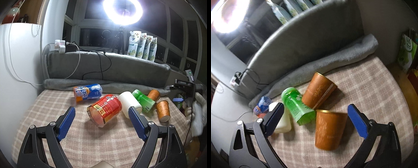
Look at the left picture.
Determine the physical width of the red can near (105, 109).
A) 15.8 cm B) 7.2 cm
B
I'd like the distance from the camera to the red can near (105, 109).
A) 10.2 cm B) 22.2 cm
B
